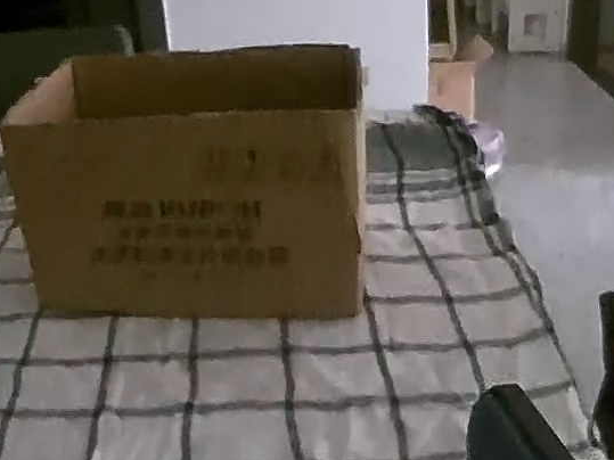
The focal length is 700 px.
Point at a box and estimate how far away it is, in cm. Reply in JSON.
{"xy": [195, 181], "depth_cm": 42.8}
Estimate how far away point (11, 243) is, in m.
0.61
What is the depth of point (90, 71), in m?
0.56
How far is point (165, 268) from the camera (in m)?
0.46
